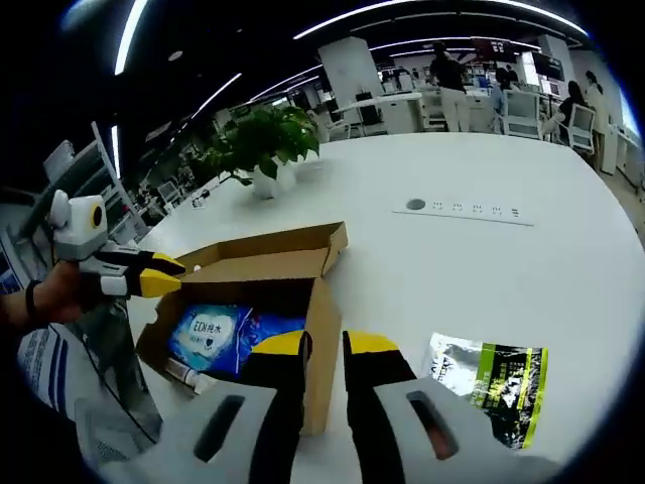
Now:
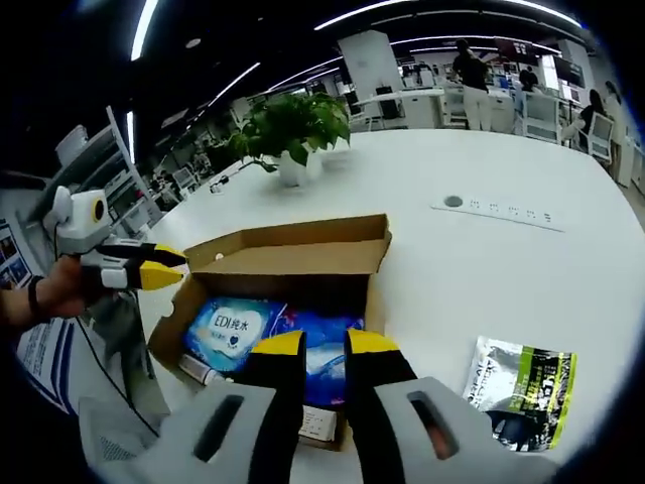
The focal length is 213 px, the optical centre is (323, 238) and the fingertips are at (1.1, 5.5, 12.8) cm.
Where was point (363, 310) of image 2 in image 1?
[306, 311]
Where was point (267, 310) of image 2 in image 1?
[236, 314]
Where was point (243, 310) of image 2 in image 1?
[217, 315]
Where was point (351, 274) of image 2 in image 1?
[302, 279]
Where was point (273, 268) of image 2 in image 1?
[243, 276]
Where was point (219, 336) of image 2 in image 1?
[197, 339]
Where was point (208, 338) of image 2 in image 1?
[188, 342]
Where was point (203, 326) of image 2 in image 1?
[184, 331]
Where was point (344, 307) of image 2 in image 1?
[300, 308]
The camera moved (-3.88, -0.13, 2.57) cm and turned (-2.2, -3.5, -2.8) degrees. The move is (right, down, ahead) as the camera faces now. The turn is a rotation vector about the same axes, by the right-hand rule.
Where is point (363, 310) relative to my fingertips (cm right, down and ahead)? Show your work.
In image 1: (306, 311)
Lens distortion: too large to triangulate
Depth ≈ 22.1 cm
Right of the camera ≈ 4.4 cm
Down from the camera ≈ 7.9 cm
Offset = (right, down, depth) - fingertips = (4.4, 7.9, 22.1) - (1.1, 5.5, 12.8) = (3.3, 2.4, 9.3) cm
Between the fingers? no
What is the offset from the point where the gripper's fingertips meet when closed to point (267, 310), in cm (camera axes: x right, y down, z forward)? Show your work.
In image 1: (236, 314)
Lens distortion: too large to triangulate
Depth ≈ 25.9 cm
Right of the camera ≈ -7.3 cm
Down from the camera ≈ 9.3 cm
Offset = (right, down, depth) - fingertips = (-7.3, 9.3, 25.9) - (1.1, 5.5, 12.8) = (-8.4, 3.8, 13.1) cm
Between the fingers? no
